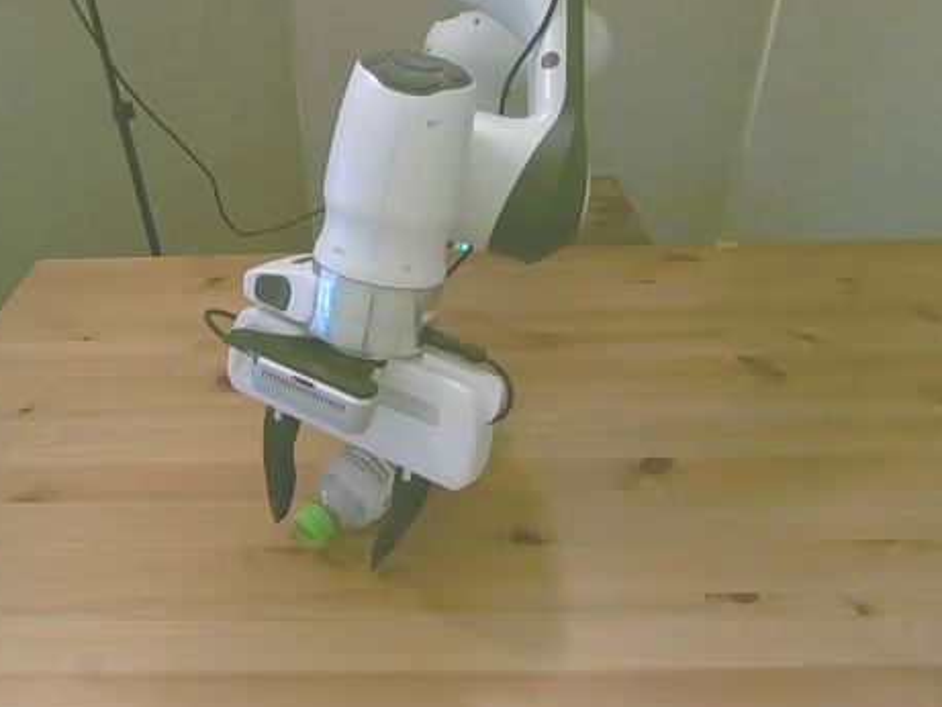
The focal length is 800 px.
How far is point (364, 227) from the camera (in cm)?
47.3
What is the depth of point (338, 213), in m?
0.480
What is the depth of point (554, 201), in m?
0.529
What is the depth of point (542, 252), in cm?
55.5
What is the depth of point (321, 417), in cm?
55.3
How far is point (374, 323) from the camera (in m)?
0.490
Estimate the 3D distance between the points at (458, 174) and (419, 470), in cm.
19.4
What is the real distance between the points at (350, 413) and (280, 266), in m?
0.111
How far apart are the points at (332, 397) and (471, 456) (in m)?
0.105
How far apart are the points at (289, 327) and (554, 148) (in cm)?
21.6
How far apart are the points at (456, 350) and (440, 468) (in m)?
0.078
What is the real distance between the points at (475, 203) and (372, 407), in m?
0.154
